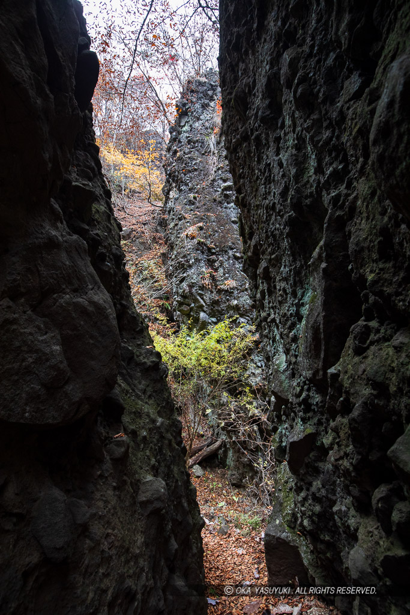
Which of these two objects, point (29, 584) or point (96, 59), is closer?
point (29, 584)

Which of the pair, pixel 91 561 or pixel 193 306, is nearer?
pixel 91 561

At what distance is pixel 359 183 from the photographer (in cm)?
232

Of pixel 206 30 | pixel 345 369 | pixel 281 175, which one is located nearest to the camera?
pixel 345 369

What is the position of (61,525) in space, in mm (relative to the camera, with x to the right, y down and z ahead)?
(-780, 1186, 1849)

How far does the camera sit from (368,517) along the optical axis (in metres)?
2.41

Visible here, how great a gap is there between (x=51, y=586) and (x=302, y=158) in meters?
3.72

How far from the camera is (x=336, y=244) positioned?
2715 millimetres

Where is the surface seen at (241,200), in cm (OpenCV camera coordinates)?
(56, -168, 534)

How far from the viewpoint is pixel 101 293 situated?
2.49 m

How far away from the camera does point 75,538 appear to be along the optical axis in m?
1.96

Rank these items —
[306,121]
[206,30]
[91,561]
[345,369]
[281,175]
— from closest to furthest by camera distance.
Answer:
1. [91,561]
2. [345,369]
3. [306,121]
4. [281,175]
5. [206,30]

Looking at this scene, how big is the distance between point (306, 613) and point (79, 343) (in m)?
3.36

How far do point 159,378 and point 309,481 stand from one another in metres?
1.89

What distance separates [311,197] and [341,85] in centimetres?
87

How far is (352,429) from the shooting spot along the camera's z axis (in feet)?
7.77

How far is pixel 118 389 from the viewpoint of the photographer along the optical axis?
3082 millimetres

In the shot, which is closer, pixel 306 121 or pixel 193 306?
pixel 306 121

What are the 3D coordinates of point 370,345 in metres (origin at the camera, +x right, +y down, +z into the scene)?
(1.13, 0.26, 2.32)

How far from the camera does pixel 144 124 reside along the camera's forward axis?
17.2 metres

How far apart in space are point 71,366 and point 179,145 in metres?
14.2

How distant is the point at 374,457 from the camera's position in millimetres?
2230

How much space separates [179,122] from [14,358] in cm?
1543
